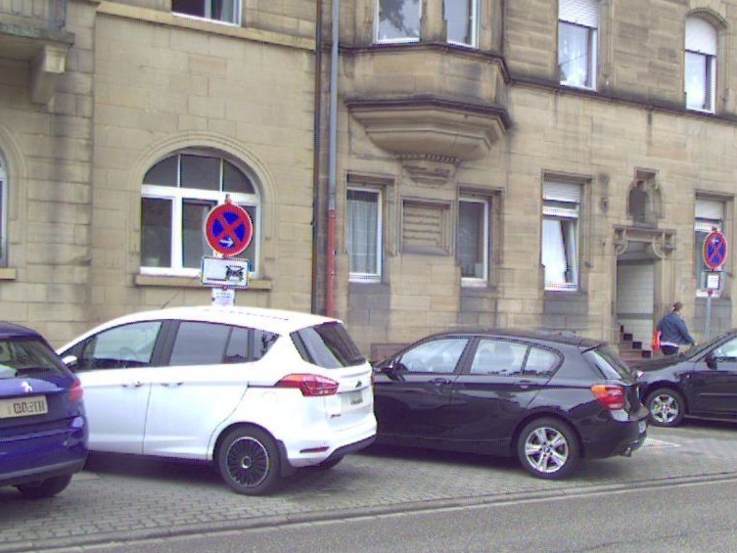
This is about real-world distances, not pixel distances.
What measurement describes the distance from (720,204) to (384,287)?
8.98m

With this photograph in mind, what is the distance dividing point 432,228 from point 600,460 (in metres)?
7.18

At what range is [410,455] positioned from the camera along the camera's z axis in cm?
1023

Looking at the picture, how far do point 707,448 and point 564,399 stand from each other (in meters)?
3.06

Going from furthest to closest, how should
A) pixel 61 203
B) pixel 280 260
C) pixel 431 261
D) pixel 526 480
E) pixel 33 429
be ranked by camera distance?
pixel 431 261 → pixel 280 260 → pixel 61 203 → pixel 526 480 → pixel 33 429

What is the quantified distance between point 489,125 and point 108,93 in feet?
21.5

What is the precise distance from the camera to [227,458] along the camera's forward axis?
8.37m

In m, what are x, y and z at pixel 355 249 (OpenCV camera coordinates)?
(-0.22, -0.43, 16.36)

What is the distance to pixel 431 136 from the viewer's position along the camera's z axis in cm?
1605

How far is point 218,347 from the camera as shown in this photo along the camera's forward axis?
28.1ft

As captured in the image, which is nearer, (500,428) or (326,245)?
(500,428)

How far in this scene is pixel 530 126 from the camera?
18074mm

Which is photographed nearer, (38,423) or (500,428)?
(38,423)

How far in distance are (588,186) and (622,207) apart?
93.3 inches

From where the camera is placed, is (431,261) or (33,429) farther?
(431,261)

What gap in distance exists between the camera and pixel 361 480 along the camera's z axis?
8916 millimetres

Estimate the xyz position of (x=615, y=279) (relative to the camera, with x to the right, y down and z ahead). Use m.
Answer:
(5.36, 0.07, 21.02)

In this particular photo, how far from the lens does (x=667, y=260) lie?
20.1 meters

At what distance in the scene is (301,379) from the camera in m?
8.25

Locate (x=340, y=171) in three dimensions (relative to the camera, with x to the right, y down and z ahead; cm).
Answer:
(-47, -164, 1597)

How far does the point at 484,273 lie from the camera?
1766cm

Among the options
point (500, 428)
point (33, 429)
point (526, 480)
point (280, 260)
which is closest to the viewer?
point (33, 429)

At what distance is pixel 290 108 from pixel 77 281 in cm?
441
